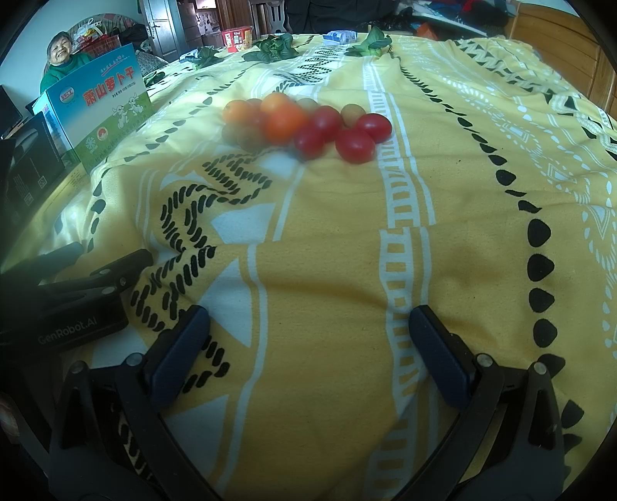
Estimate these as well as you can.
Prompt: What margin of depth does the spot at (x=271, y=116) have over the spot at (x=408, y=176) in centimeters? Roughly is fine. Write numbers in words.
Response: Five centimetres

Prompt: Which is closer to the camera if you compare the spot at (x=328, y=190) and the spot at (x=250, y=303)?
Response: The spot at (x=250, y=303)

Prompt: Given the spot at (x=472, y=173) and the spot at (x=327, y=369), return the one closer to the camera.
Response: The spot at (x=327, y=369)

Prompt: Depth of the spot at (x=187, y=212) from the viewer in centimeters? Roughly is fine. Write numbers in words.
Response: Thirteen centimetres

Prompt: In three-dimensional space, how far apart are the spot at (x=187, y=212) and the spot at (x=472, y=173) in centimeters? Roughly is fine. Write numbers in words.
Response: Nineteen centimetres

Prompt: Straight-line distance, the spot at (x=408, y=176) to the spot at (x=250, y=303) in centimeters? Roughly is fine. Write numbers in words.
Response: Twelve centimetres

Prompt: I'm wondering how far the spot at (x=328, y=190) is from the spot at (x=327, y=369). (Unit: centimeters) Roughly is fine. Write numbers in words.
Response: Ten centimetres

